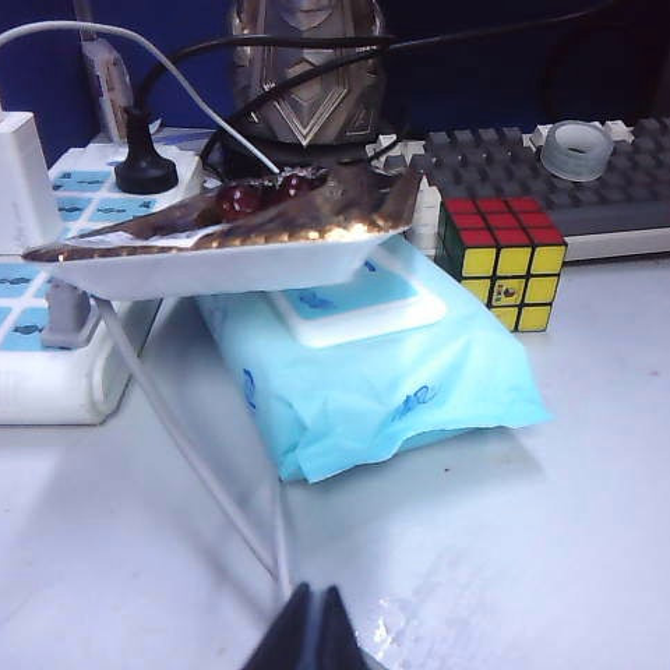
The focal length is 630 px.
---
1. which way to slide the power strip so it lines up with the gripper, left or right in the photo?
right
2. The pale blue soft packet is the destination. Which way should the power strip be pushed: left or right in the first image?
right
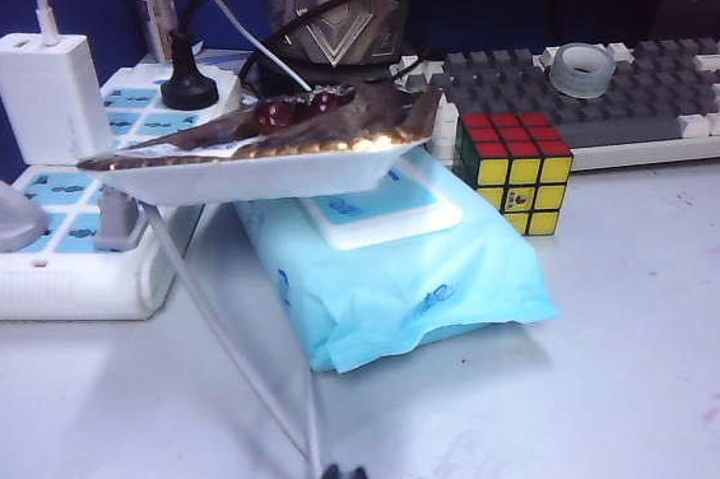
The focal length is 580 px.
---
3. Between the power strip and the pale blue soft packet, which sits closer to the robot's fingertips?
pale blue soft packet
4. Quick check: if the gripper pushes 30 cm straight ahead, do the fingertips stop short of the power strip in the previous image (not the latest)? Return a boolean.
false
